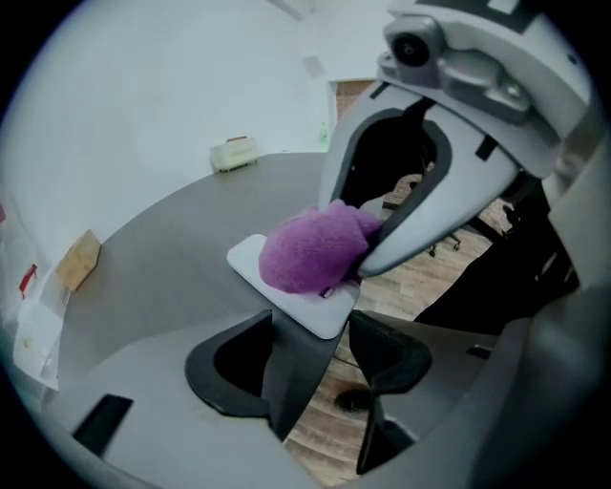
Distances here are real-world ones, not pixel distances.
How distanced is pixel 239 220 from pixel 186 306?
15.0cm

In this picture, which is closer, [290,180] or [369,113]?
[369,113]

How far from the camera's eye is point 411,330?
0.039 metres

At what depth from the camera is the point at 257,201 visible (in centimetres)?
27.5

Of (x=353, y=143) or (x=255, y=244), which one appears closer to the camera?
(x=353, y=143)

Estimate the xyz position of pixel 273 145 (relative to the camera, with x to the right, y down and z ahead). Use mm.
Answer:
(-247, -699, 915)

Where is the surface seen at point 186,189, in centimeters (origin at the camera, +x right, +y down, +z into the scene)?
(-49.5, -21.5, 46.8)

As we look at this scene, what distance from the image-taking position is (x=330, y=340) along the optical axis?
8.8cm

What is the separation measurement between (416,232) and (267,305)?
4.63 inches

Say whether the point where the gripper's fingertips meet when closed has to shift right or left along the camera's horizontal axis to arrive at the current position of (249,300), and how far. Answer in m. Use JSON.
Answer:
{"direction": "left", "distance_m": 0.059}

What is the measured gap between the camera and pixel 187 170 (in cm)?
51.4

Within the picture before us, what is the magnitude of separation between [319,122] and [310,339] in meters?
1.762

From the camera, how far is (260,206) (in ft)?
0.832

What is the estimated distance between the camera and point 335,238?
77mm

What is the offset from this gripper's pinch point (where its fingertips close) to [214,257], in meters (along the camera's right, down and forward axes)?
(-0.123, -0.034, 0.049)

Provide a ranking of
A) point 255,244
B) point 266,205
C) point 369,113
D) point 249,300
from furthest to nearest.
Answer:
point 266,205 → point 255,244 → point 249,300 → point 369,113

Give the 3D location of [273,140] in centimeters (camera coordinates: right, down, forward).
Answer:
(-24.6, -72.9, 89.8)

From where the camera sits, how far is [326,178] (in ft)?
0.344

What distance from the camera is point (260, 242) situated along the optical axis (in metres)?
0.146

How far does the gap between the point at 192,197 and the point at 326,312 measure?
0.505 m

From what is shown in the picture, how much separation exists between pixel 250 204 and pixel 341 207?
0.227 meters

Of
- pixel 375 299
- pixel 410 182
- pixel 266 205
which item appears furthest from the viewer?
pixel 410 182

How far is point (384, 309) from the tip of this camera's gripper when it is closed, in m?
0.915

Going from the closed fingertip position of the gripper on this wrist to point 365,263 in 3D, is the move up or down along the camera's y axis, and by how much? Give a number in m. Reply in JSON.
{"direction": "up", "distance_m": 0.039}

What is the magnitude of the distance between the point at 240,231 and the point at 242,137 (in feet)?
2.111

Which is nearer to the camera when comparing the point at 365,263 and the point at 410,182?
the point at 365,263

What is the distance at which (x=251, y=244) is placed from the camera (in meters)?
0.143
